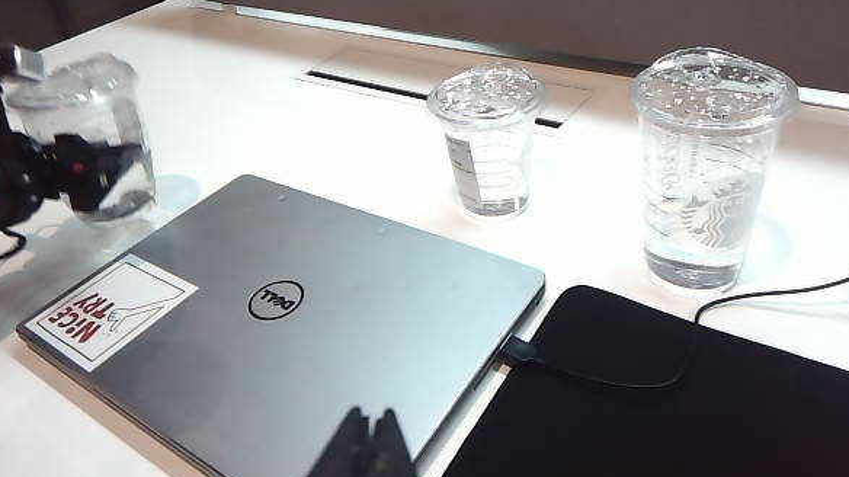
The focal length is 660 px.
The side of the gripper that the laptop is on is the left.
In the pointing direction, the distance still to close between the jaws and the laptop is 27.5 cm.
